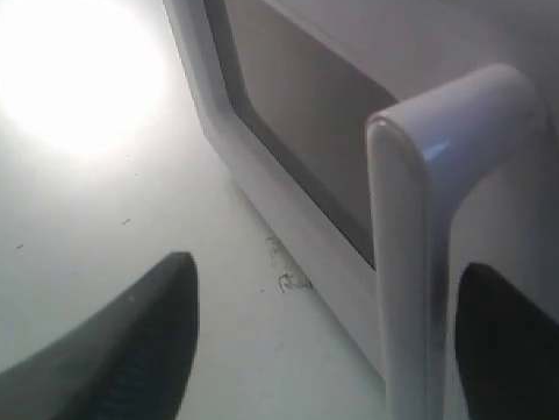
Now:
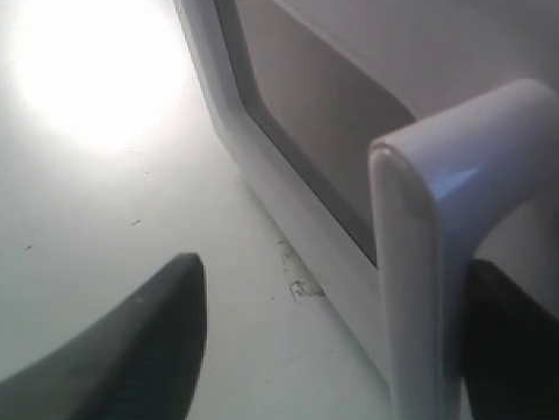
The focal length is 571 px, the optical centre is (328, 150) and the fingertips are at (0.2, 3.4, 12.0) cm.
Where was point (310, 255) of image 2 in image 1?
[299, 249]
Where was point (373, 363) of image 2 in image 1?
[362, 351]
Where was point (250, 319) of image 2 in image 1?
[241, 311]
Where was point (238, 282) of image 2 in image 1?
[229, 276]
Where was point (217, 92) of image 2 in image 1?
[207, 94]
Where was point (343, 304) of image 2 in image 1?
[331, 295]
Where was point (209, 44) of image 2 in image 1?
[199, 49]
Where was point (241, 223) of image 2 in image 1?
[229, 221]
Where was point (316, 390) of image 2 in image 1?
[304, 375]
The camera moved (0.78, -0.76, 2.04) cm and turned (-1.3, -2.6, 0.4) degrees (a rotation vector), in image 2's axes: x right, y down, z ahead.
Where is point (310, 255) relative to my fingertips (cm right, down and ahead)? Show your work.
In image 1: (299, 249)
Lens distortion: small
Without the rotation = (299, 249) rotated by (1.3, 2.6, -0.4) degrees = (326, 236)
Shift in y = 236 − 255 = -19 px
Pixels from centre = 236 − 150 = 86 px
Depth = (focal length × move down − pixels from centre × move ahead) / shift = (571 × (-0.76) − 86 × 2.04) / (-19) = (-433.96 − 175.44) / (-19) = -609.4 / (-19) = 32.1 cm
Right of the camera = (x − centre x) × depth / focal length = (310 − 328) × 32.1 / 571 = -1.0 cm
Down from the camera = (y − centre y) × depth / focal length = (255 − 150) × 32.1 / 571 = 5.9 cm
Offset = (right, down, depth) − fingertips = (-1.0, 5.9, 32.1) − (0.2, 3.4, 12.0) = (-1.2, 2.5, 20.1) cm
Between the fingers? no
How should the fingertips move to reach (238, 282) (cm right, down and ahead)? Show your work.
In image 1: (229, 276)
Lens distortion: small
Without the rotation = (229, 276) rotated by (1.3, 2.6, -0.4) degrees = (257, 262)
Shift in y = 262 − 282 = -20 px
Pixels from centre = 262 − 150 = 112 px
Depth = (focal length × move down − pixels from centre × move ahead) / shift = (571 × (-0.76) − 112 × 2.04) / (-20) = (-433.96 − 228.48) / (-20) = -662.44 / (-20) = 33.1 cm
Right of the camera = (x − centre x) × depth / focal length = (238 − 328) × 33.1 / 571 = -5.2 cm
Down from the camera = (y − centre y) × depth / focal length = (282 − 150) × 33.1 / 571 = 7.7 cm
Offset = (right, down, depth) − fingertips = (-5.2, 7.7, 33.1) − (0.2, 3.4, 12.0) = (-5.4, 4.3, 21.1) cm
Between the fingers? no
